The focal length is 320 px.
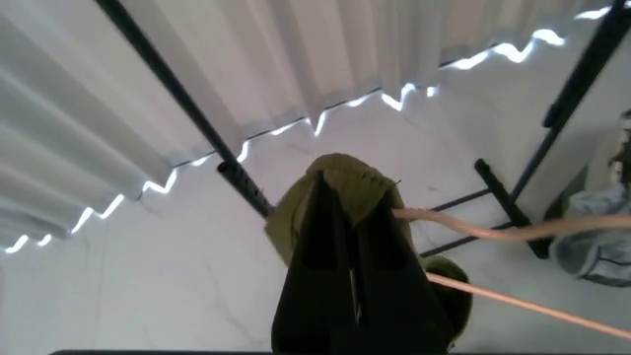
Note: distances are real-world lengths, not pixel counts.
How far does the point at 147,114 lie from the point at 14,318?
107.9cm

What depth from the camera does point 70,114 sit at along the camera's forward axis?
1.139m

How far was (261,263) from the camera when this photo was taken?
124.9 cm

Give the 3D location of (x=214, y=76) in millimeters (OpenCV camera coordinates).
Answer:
(-398, -402, 1253)

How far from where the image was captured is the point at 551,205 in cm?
108.6

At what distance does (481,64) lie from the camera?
1493 millimetres

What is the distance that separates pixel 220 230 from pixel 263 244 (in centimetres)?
22.0

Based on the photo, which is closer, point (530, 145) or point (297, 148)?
point (530, 145)

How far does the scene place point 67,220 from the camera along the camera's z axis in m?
1.523

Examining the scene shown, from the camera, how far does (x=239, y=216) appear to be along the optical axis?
138.3cm

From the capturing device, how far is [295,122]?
1566 mm

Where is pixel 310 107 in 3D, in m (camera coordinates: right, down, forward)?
(-0.023, -0.313, 1.422)

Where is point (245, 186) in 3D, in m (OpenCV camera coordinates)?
(-0.136, 0.017, 0.625)

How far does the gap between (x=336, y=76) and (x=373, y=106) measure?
0.239 metres

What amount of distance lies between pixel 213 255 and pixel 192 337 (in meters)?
0.308

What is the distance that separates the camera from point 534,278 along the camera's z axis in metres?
1.010

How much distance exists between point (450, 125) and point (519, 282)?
666 millimetres

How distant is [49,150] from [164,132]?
41.7 cm

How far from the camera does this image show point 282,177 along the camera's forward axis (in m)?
1.431

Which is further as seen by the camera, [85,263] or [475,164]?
[85,263]

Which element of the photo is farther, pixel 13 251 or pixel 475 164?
pixel 13 251
